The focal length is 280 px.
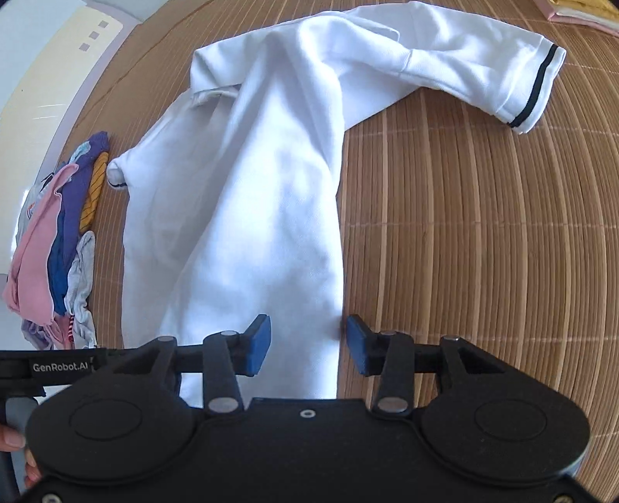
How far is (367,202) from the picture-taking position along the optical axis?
0.164m

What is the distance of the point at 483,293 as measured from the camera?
4.83 inches

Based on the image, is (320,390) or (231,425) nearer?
(231,425)

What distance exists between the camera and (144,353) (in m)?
0.081

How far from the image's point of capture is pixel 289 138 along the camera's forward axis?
166 millimetres

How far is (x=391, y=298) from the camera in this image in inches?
5.80

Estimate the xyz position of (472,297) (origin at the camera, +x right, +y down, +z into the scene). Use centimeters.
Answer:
(8.0, 2.0, 12.5)

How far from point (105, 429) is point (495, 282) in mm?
156

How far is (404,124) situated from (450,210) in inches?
2.60

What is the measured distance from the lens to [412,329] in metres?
0.139

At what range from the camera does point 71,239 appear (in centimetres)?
39.4

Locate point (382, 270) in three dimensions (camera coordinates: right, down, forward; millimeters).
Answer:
(39, 7, 153)

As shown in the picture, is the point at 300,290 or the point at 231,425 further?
the point at 300,290

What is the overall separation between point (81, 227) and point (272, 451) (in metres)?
0.550

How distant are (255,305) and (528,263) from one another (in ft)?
0.472

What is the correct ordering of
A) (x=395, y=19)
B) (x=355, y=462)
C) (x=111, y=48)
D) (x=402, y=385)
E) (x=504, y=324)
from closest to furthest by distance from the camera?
(x=355, y=462), (x=402, y=385), (x=504, y=324), (x=395, y=19), (x=111, y=48)

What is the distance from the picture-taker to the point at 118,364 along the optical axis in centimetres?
6.9

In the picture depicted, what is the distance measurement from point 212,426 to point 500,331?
0.426ft

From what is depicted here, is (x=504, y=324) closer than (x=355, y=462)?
No

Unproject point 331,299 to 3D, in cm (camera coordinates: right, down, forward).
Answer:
(1.2, 2.2, 15.1)

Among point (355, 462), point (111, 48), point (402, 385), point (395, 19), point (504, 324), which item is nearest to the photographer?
point (355, 462)

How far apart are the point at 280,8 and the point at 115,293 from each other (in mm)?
397

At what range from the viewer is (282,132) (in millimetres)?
166
